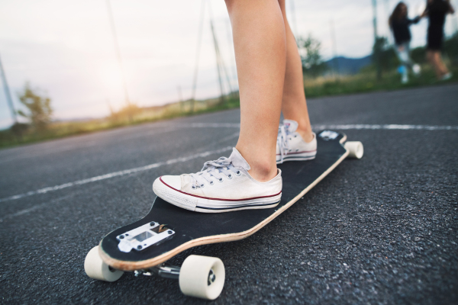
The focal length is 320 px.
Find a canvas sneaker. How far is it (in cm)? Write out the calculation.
Pixel: (220, 187)
Opposite edges: (153, 187), (281, 186)
Size in pixels = √((281 − 153)² + (187 − 186)²) = 128 px
Physical size ≈ 26.8 cm
Depth = focal length × physical size / size in pixels = 320 × 26.8 / 128 = 67.0 cm
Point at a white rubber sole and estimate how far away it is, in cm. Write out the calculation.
Pixel: (211, 203)
Opposite edges: (153, 190), (276, 205)
Size in pixels = √((276 − 153)² + (205 − 190)²) = 124 px
Physical size ≈ 25.7 cm
Depth = focal length × physical size / size in pixels = 320 × 25.7 / 124 = 66.3 cm
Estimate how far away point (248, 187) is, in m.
0.666
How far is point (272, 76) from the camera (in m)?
0.651
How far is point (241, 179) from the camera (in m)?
0.669
